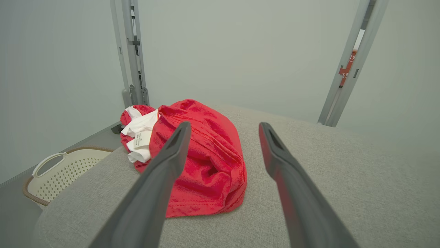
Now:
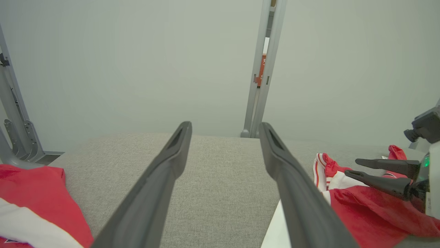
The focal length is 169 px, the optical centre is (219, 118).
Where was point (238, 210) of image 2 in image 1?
[314, 167]
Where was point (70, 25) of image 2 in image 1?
[184, 16]
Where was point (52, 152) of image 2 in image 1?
hidden
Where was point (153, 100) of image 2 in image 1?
[236, 82]
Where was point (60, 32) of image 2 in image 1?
[177, 22]
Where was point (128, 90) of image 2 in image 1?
[217, 72]
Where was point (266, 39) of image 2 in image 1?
[361, 32]
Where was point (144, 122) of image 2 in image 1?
[225, 100]
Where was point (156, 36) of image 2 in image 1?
[250, 25]
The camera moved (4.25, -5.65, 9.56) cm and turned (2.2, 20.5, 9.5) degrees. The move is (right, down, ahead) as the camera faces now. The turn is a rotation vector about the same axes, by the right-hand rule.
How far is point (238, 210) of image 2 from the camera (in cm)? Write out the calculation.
Match in image 1: (314, 167)
Lens distortion: small
Without the rotation = (314, 167) rotated by (-2.2, -20.5, -9.5) degrees = (252, 158)
Shift in y = 158 − 210 = -52 px
Pixels from centre = 158 − 118 = 40 px
Depth = (focal length × move down − pixels from centre × move ahead) ÷ shift = (169 × (-5.65) − 40 × 9.56) ÷ (-52) = (-954.85 − 382.4) ÷ (-52) = -1337.25 ÷ (-52) = 25.7 cm
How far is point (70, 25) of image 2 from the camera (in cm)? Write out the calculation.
Match in image 1: (184, 16)
Lens distortion: too large to triangulate
Depth by eye ≈ 59.1 cm
